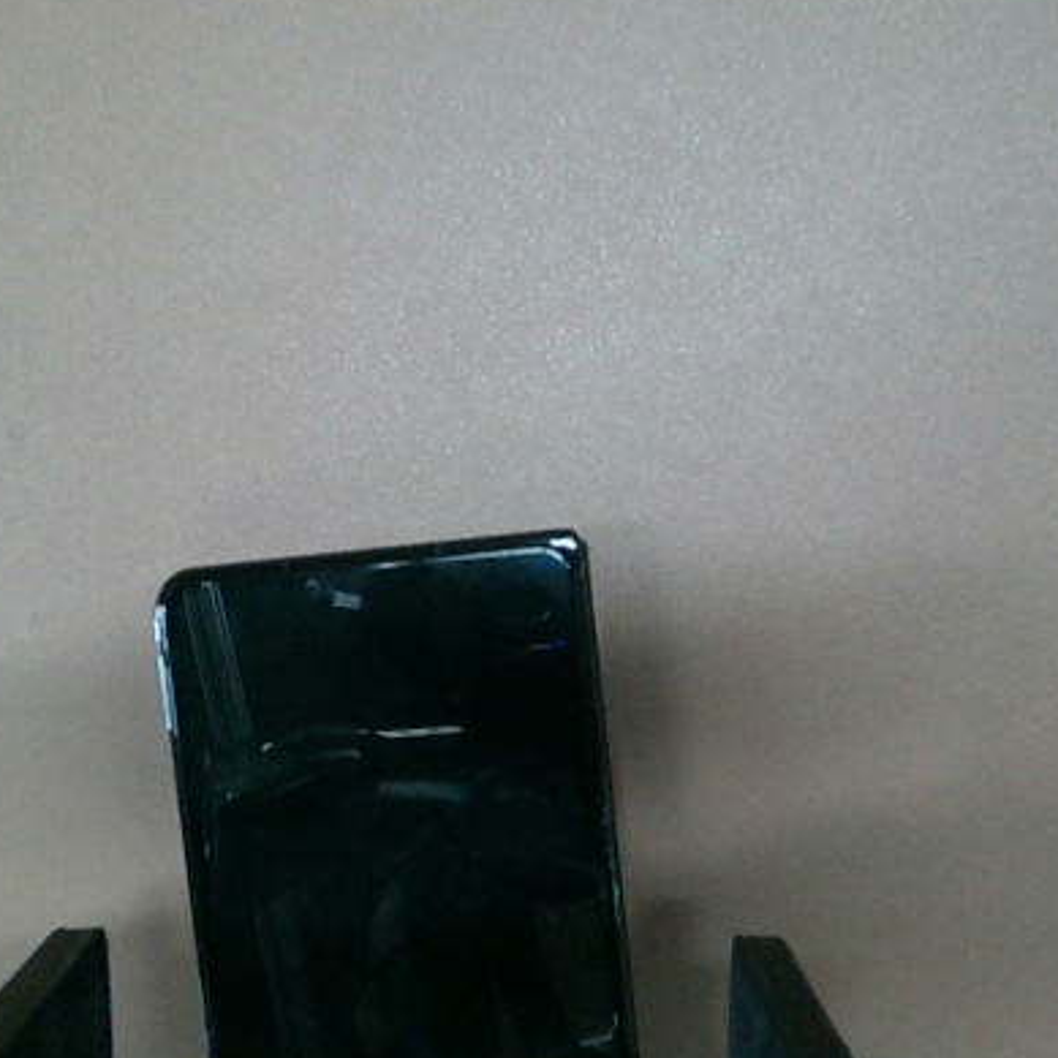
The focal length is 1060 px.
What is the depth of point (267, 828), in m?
0.17
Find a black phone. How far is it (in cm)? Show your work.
Pixel: (387, 711)
Edge pixels: (194, 907), (619, 862)
Size in the image = √((619 − 194)² + (907 − 862)²) = 427 px
Physical size ≈ 6.8 cm
Depth = focal length × physical size / size in the image = 1060 × 6.8 / 427 = 16.9 cm
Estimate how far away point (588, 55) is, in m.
0.17
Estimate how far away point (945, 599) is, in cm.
17.2
